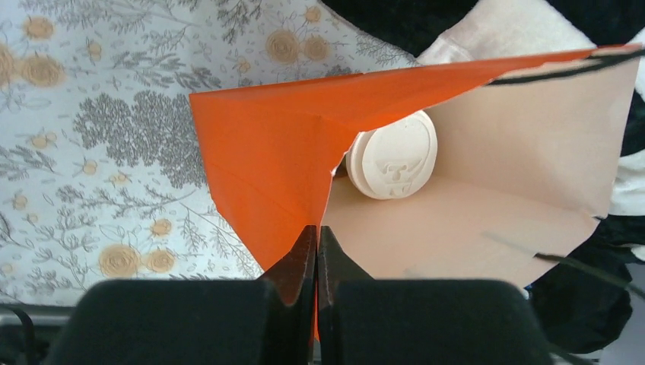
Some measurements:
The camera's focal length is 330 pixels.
The depth of the spot at (351, 327) is thirty-two millimetres.
The camera is separated from the spot at (605, 350) by six hundred ninety-seven millimetres.
In this photo, of the spot at (309, 32) and the spot at (93, 52), the one closer to the camera is the spot at (93, 52).
The z-distance from the camera to the spot at (368, 38) is four hundred twenty millimetres.
The actual distance between the spot at (351, 327) and the spot at (309, 32) is close to four hundred twelve millimetres.
The estimated distance from the spot at (368, 38) to the spot at (185, 61) is two hundred twenty-five millimetres.
